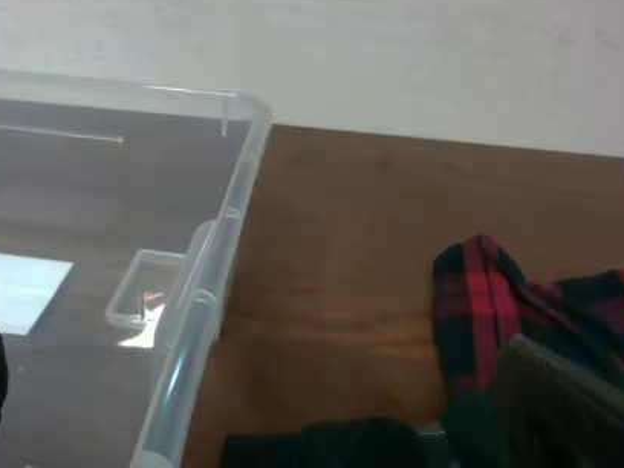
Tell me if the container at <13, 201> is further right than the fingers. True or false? False
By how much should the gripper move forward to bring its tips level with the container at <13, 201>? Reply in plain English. The along-axis distance from the fingertips to the container at <13, 201> works out to 0.277 m.
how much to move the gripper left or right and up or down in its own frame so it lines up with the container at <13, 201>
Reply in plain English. Aligning the claw with the container at <13, 201> in gripper coordinates takes 0.186 m left and 0.097 m down.
